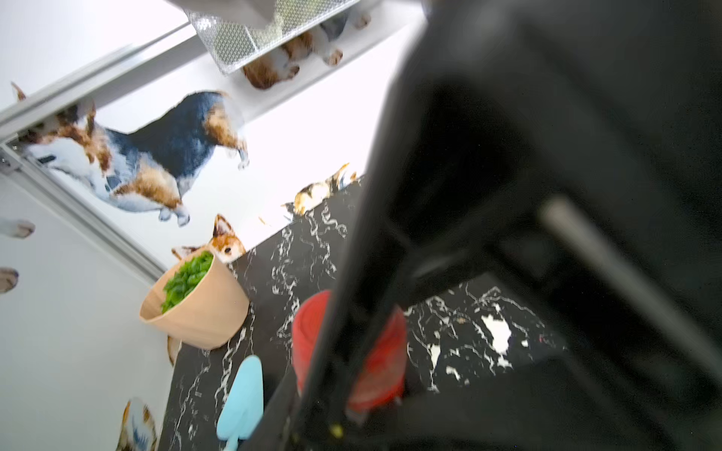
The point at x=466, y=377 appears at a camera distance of 84 millimeters.
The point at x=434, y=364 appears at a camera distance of 289 millimeters.
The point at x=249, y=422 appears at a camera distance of 82 millimeters.
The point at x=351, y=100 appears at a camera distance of 640 millimeters.
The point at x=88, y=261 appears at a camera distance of 463 millimeters.
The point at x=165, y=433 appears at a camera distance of 369 millimeters.
